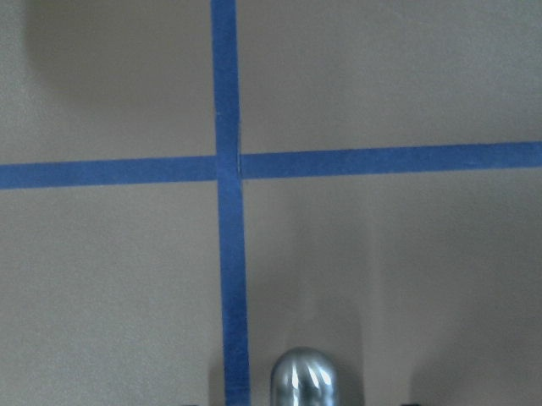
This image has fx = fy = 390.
The z-distance from the camera to the point at 500,211 is 15.2 cm.
From where the picture was taken, the point at 297,186 is about 15.5 cm away.
From the lens, the point at 516,244 is about 15.2 cm away.
The point at 375,313 sits 15.4 cm from the camera.
Taking depth into account, the point at 516,244 and the point at 297,186 are 8.7 cm apart.
